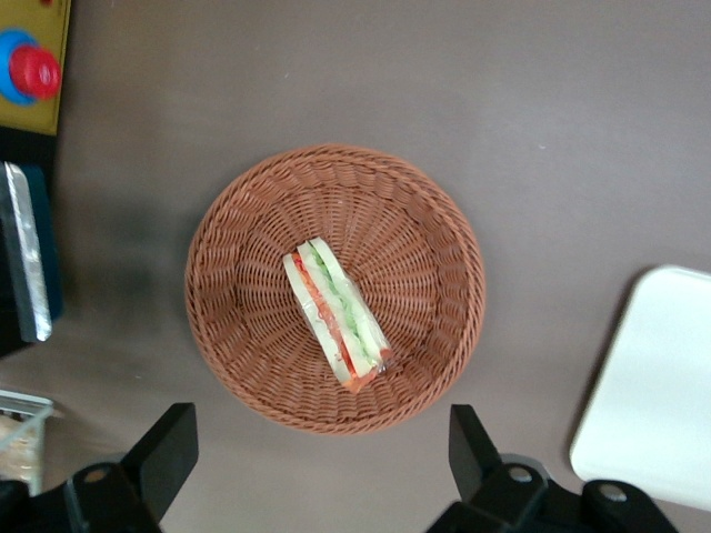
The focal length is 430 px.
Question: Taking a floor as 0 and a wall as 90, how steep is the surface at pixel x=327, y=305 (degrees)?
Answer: 42 degrees

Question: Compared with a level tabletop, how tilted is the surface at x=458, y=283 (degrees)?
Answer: 63 degrees

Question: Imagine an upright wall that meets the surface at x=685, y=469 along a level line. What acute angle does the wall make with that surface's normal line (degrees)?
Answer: 1 degree

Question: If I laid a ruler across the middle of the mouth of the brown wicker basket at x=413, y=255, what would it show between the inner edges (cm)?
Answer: 27.3 cm

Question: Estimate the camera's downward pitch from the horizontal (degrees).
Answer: 78 degrees

